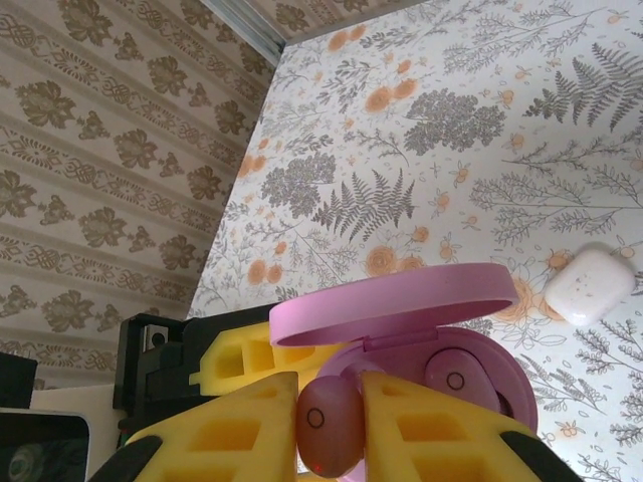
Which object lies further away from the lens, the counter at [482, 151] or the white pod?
the counter

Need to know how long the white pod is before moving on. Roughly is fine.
6 cm

